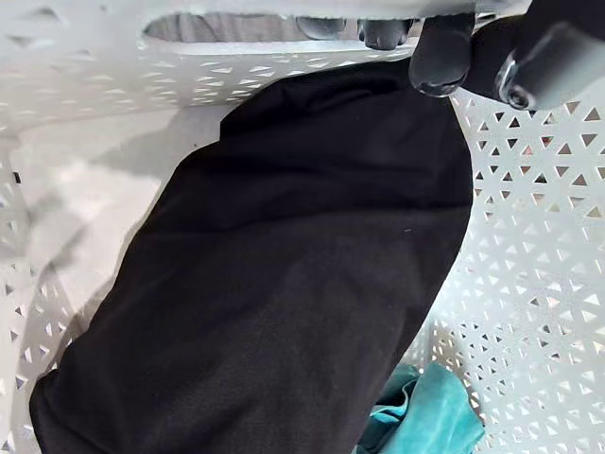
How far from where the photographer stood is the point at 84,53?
0.038 meters

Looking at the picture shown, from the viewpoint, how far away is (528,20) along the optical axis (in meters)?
0.026

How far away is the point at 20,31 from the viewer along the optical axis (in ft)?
0.096

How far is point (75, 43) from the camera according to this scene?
0.114 feet

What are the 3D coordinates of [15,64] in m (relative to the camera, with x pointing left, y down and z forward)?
(0.040, -0.023, 0.038)

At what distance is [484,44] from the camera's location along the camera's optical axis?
36 mm

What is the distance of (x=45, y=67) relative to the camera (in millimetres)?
41

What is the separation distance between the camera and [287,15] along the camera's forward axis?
0.047 m

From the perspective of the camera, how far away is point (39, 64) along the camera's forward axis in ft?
0.128

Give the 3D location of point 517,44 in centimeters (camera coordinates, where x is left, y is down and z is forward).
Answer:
(-2.1, -1.9, 2.8)

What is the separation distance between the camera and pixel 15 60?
0.119ft

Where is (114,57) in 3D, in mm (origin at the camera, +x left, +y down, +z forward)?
(28, -26, 42)

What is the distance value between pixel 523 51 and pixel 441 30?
12 mm
